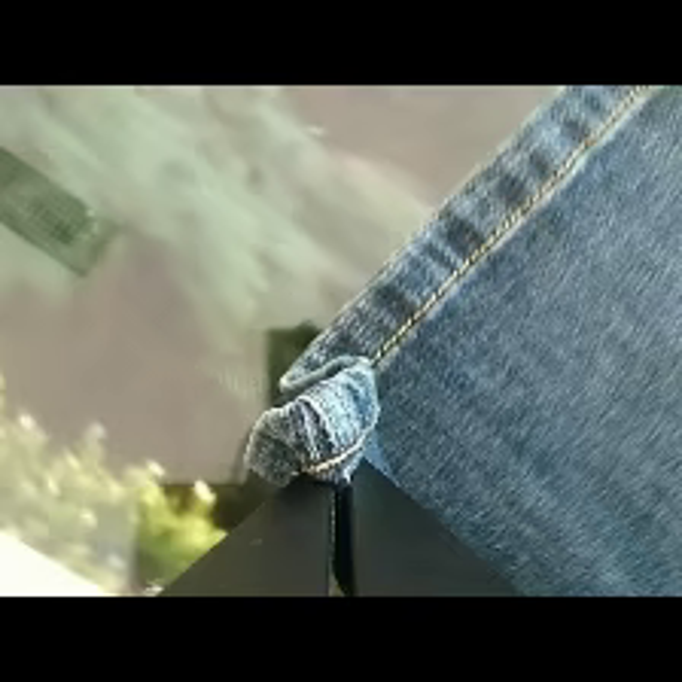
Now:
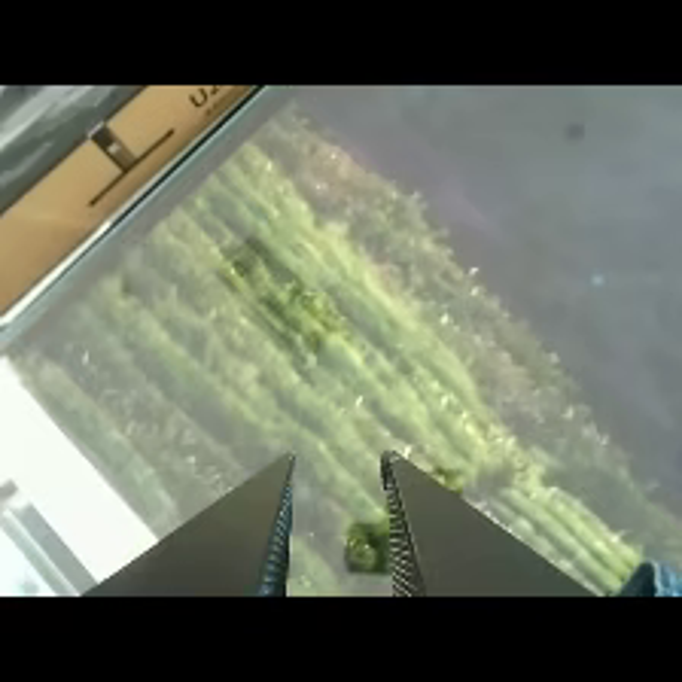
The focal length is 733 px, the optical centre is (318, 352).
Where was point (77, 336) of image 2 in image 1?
out of view
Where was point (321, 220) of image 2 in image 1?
out of view
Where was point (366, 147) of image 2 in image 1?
out of view
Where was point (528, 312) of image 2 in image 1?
out of view
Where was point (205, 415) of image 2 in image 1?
out of view
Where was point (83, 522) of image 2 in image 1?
out of view
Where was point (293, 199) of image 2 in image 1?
out of view
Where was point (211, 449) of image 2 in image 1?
out of view
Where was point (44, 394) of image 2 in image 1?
out of view
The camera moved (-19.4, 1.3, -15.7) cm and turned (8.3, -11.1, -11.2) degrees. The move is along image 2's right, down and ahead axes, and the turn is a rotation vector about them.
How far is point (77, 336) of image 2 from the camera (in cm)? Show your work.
Same point in image 1: out of view, so can't triangulate
Estimated depth ≈ 42.8 cm
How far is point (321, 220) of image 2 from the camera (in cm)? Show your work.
Same point in image 1: out of view, so can't triangulate
Estimated depth ≈ 41.2 cm
